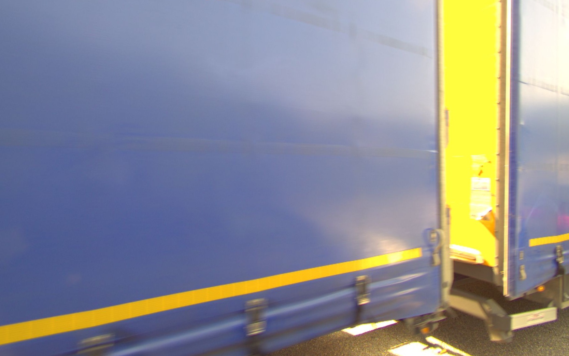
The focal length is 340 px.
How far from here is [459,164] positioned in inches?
84.1

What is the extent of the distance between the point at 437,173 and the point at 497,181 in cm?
127

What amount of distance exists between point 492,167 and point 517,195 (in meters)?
0.31

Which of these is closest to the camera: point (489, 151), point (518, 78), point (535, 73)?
point (535, 73)

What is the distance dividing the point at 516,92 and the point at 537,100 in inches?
8.7

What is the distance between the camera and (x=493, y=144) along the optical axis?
289 cm

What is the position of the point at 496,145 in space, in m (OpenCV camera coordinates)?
(1.97, -0.27, 2.86)

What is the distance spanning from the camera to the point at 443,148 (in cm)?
206

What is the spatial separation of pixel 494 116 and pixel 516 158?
400 mm

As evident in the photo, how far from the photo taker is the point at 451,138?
2.11 meters

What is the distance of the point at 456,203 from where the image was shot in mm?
2117

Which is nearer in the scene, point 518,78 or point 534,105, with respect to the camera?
point 534,105

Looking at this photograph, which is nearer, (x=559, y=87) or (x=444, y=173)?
(x=444, y=173)

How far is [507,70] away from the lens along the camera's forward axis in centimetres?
278

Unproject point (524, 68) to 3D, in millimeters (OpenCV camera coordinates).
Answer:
(2088, -872, 2676)

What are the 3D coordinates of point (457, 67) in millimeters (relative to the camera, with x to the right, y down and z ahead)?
(1203, -693, 2117)

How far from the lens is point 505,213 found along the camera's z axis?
2.77 m

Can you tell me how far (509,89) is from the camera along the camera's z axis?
2765 millimetres

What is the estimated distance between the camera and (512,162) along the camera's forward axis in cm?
276

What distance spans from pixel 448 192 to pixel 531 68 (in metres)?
1.42

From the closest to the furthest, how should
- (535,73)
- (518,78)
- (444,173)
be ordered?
(444,173) < (535,73) < (518,78)

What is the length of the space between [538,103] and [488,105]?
1.39 ft

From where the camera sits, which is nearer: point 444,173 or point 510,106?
point 444,173
